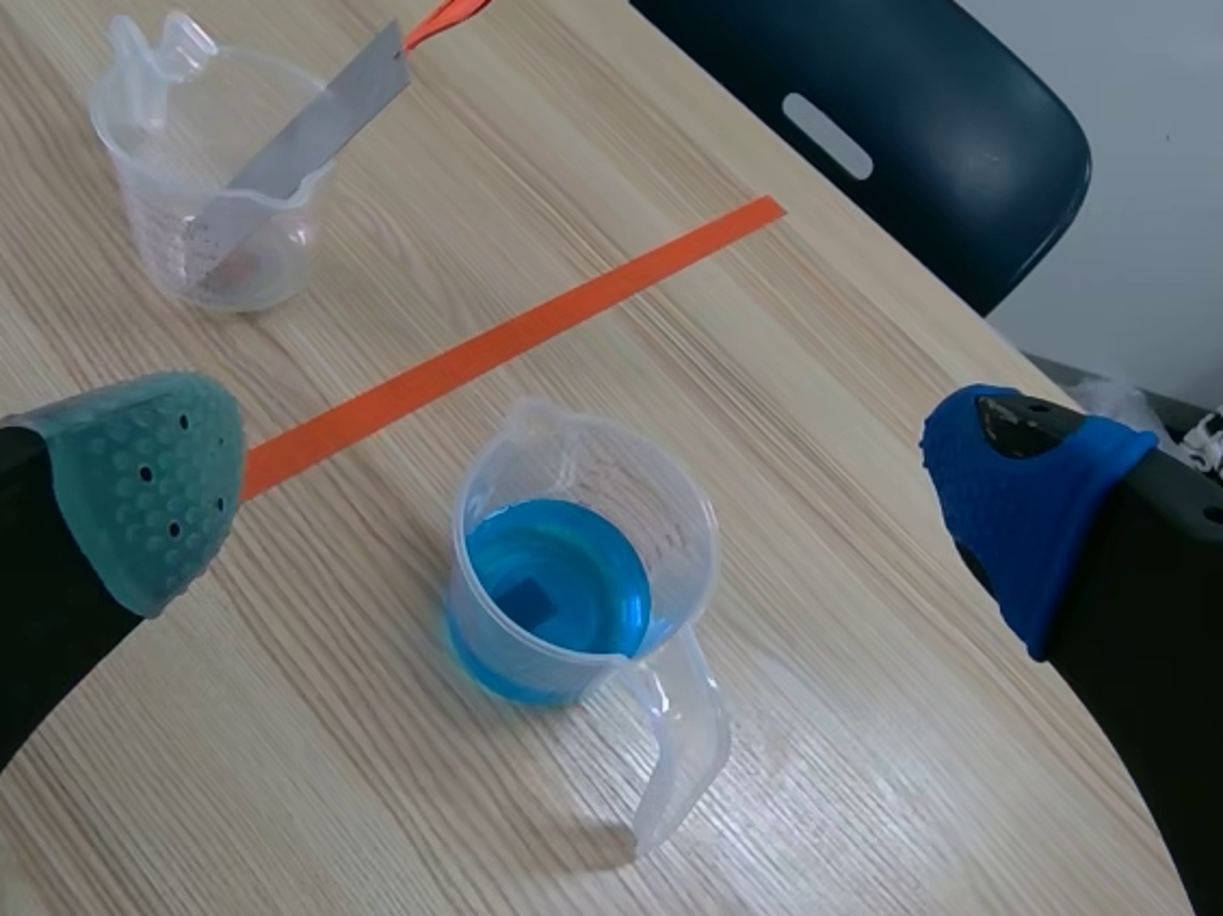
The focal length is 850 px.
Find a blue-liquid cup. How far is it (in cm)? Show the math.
Pixel: (581, 481)
Endpoints: (510, 698), (711, 510)
Size in the image = sqrt((711 - 510)**2 + (698 - 510)**2) = 275 px
Actual size ~ 10.7 cm
Depth = focal length * actual size / size in the image = 850 * 10.7 / 275 = 33.1 cm
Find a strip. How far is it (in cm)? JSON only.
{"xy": [278, 460], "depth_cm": 35.6}
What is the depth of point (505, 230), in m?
0.479
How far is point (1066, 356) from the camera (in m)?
1.696
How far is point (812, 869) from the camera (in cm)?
33.7
